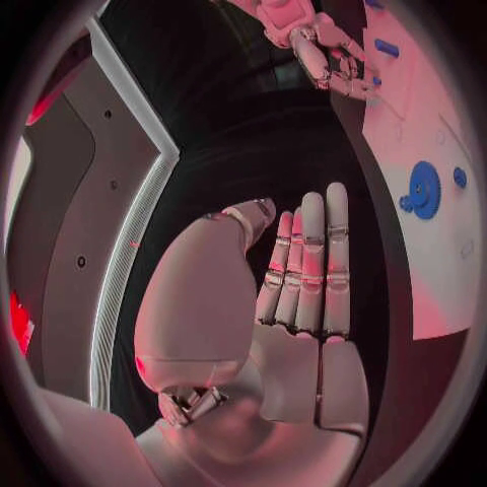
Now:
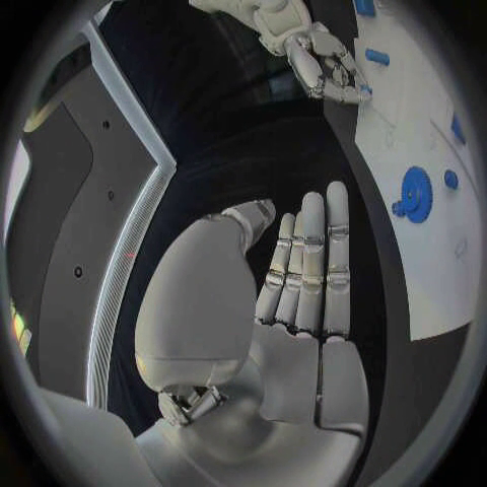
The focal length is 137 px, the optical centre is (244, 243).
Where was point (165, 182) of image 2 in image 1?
[169, 170]
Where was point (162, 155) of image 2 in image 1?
[165, 144]
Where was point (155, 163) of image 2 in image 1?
[158, 152]
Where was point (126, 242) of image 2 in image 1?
[129, 231]
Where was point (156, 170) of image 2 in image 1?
[159, 159]
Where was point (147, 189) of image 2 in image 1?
[150, 178]
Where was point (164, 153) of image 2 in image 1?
[167, 142]
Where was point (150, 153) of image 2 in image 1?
[153, 142]
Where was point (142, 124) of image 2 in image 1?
[145, 113]
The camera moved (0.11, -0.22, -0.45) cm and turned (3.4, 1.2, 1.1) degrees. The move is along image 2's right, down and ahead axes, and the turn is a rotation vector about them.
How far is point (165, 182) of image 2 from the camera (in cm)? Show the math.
In image 1: (169, 170)
Lens distortion: too large to triangulate
Depth by eye ≈ 139.5 cm
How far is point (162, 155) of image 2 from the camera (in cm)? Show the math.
In image 1: (165, 144)
Lens distortion: too large to triangulate
Depth by eye ≈ 139.3 cm
